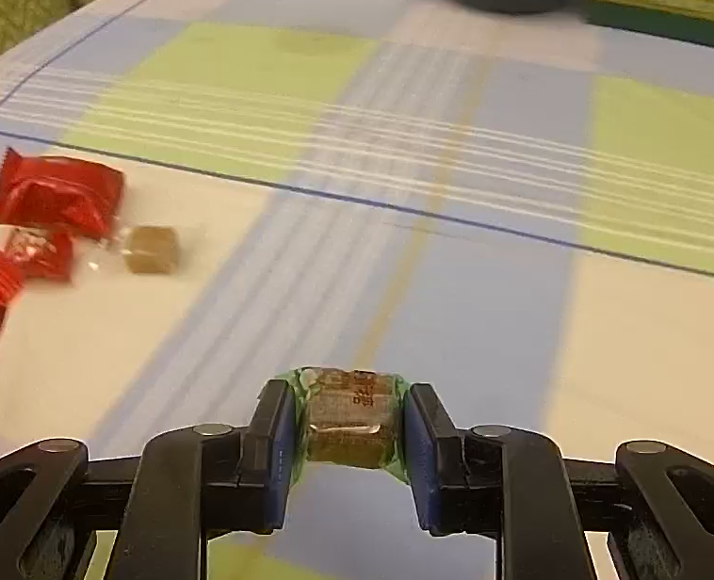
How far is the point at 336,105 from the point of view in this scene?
0.399 m

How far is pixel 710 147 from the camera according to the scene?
1.180 ft

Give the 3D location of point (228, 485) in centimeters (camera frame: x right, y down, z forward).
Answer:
(-1.7, 2.6, 9.1)

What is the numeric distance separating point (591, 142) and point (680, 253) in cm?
9.4

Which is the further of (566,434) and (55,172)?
(55,172)

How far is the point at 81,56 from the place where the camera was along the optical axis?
18.40 inches

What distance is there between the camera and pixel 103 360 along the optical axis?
26.6cm

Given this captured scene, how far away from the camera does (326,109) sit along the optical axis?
0.397 m

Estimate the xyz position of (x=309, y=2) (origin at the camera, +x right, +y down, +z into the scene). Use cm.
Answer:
(-3.7, -22.4, 52.3)

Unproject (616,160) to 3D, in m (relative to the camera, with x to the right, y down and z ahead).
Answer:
(0.137, -0.066, 0.352)

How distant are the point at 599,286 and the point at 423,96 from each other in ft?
0.576

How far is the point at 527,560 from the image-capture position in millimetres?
67

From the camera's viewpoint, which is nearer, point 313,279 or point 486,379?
point 486,379

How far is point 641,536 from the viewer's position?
0.250 ft

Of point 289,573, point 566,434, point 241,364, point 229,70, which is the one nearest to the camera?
point 289,573

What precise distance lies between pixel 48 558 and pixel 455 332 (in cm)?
21.5

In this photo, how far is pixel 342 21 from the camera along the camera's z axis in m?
0.492

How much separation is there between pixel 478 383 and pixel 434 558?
0.235 ft

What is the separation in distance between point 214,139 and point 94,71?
0.143m

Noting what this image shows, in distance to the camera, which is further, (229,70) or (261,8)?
(261,8)

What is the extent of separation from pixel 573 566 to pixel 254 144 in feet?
1.094

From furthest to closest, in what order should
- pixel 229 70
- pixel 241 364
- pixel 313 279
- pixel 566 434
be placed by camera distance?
1. pixel 229 70
2. pixel 313 279
3. pixel 241 364
4. pixel 566 434

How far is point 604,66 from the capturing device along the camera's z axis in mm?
432
